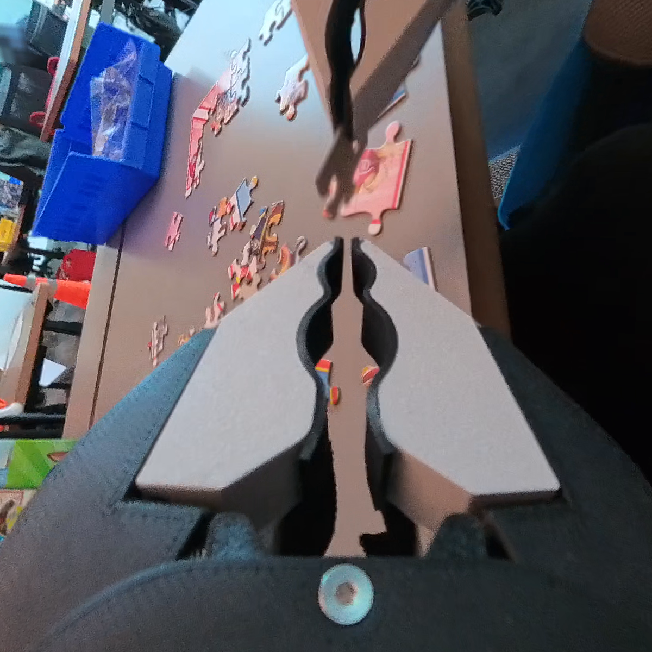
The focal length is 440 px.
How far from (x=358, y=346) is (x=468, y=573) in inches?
6.98

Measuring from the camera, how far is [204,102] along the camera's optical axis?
19.33 inches

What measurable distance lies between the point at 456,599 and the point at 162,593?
3.3cm

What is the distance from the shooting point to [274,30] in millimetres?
375

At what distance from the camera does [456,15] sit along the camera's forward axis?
221 mm

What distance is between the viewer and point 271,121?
1.145 feet

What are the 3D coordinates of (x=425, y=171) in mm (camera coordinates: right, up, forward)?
(50, 78, 209)

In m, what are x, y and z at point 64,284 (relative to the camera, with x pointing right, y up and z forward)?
(-1.814, 0.316, 3.138)

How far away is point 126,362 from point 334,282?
490 mm

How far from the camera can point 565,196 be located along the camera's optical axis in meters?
0.31

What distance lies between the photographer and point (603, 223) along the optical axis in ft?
0.90

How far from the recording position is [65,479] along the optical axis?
70mm

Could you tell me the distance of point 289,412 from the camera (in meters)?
0.08

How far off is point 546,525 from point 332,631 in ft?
0.10

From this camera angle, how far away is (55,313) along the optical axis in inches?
188.15

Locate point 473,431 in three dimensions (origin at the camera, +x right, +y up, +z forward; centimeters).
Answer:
(2.4, -1.7, 7.3)
